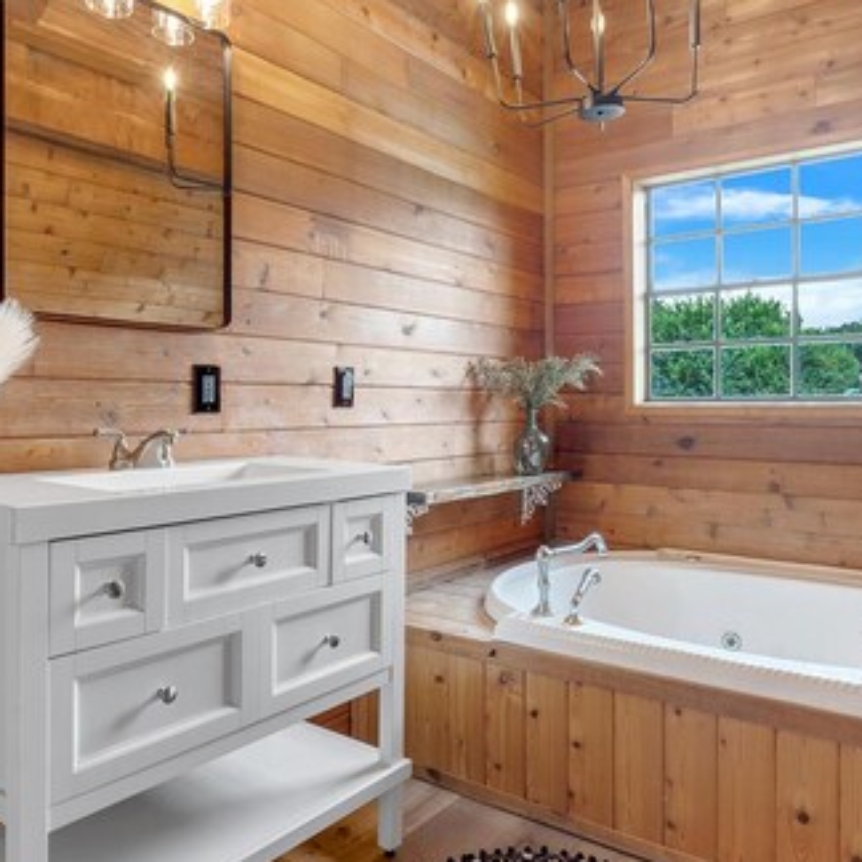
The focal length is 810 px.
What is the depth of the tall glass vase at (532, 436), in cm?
307.0
